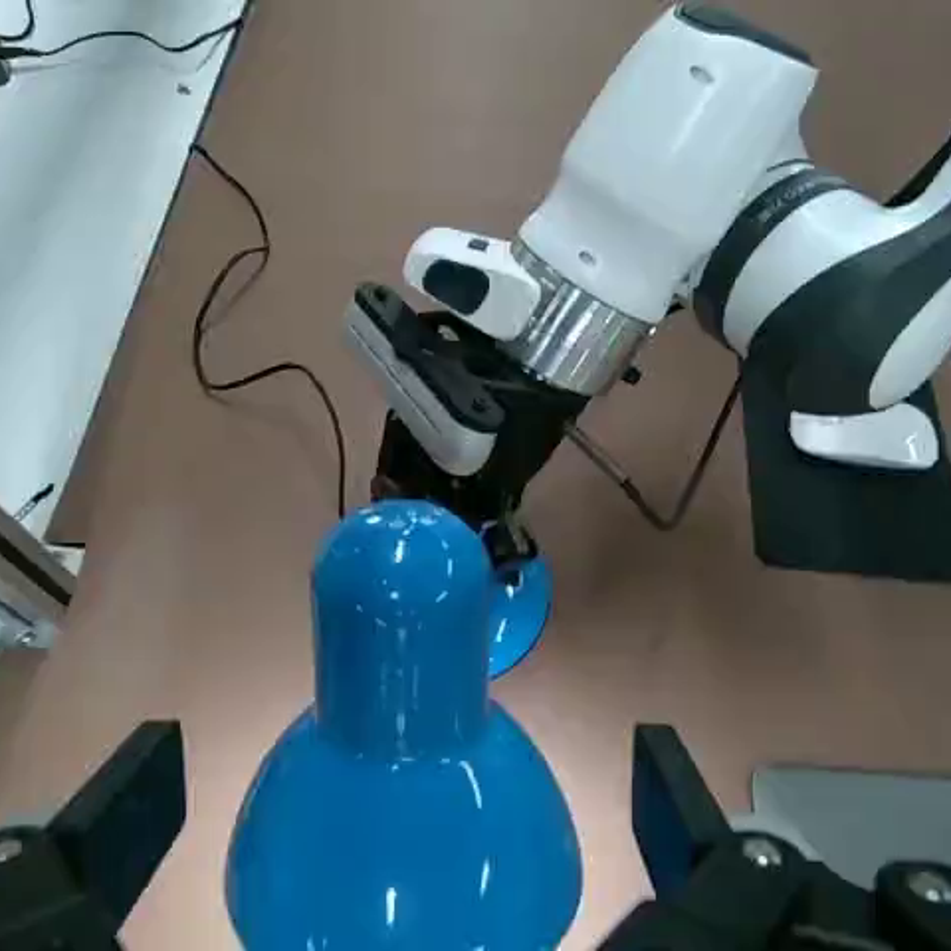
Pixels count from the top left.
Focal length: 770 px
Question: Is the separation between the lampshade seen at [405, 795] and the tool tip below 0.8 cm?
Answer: No

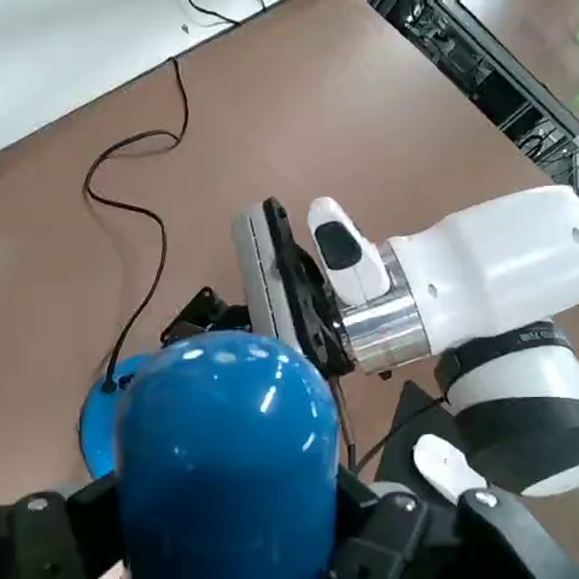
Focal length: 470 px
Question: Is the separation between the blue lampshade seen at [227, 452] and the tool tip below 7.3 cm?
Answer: Yes

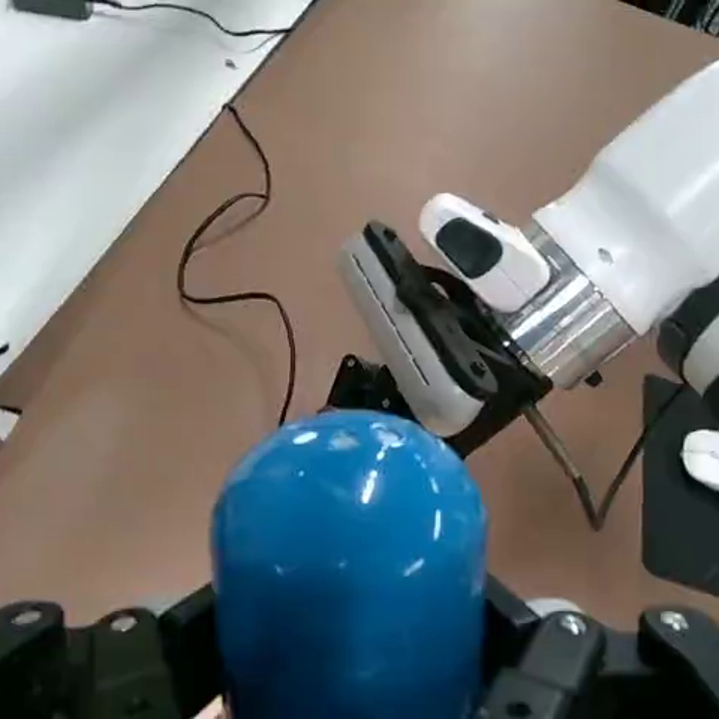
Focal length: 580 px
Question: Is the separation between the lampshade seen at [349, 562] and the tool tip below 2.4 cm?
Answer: No

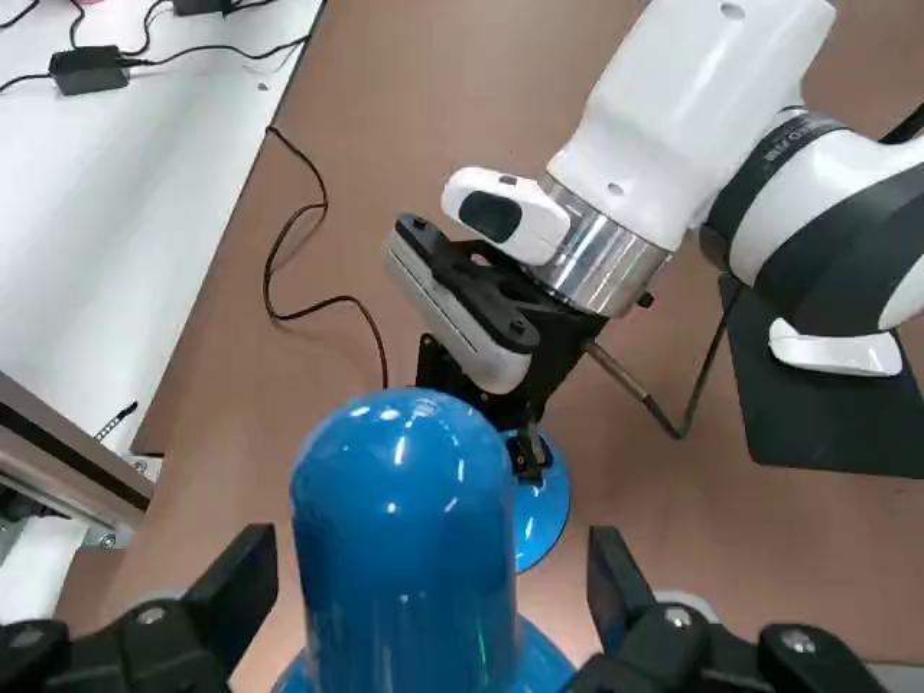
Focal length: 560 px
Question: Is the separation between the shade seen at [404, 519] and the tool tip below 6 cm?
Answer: Yes

